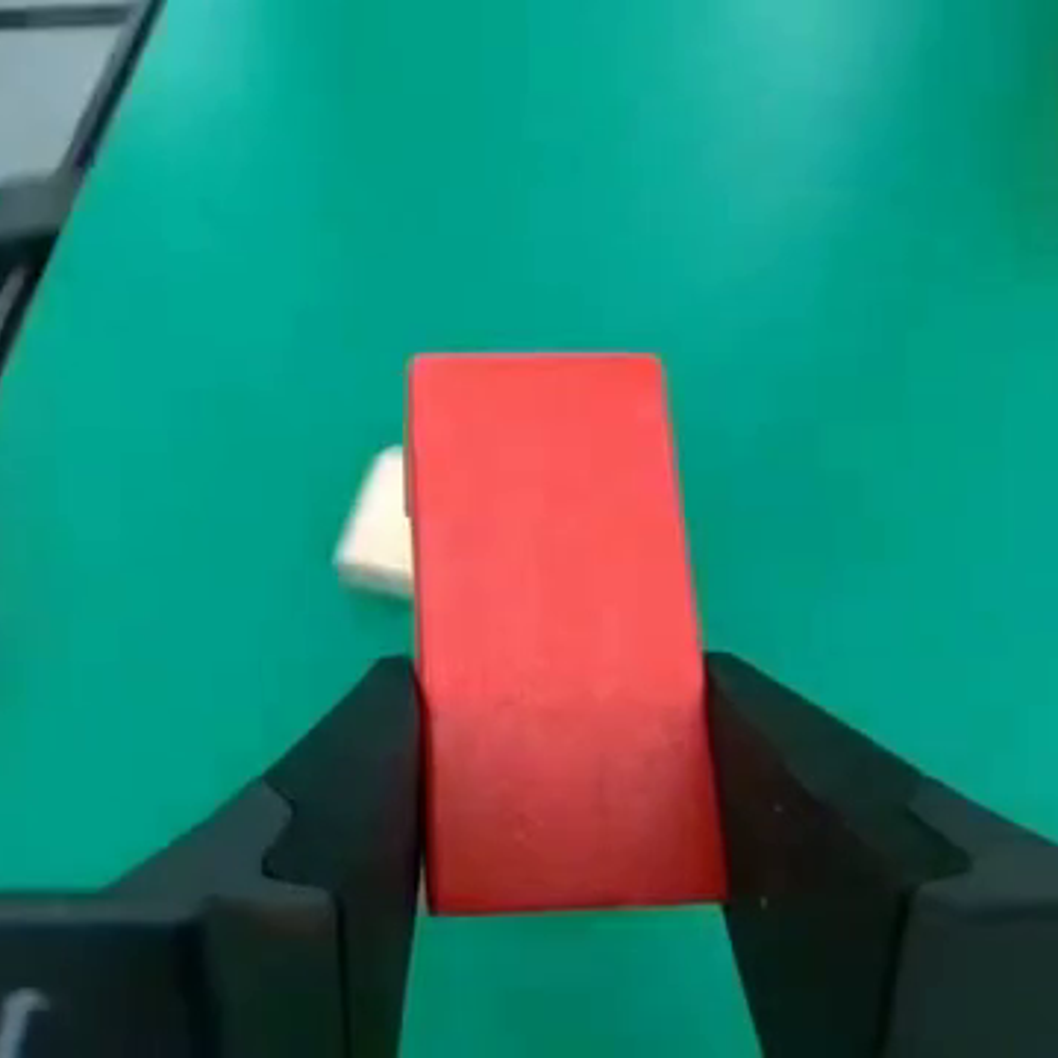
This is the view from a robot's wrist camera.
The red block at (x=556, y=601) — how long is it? about 6.3 centimetres
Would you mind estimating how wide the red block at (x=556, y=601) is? about 3.0 centimetres
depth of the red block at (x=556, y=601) about 10.3 centimetres
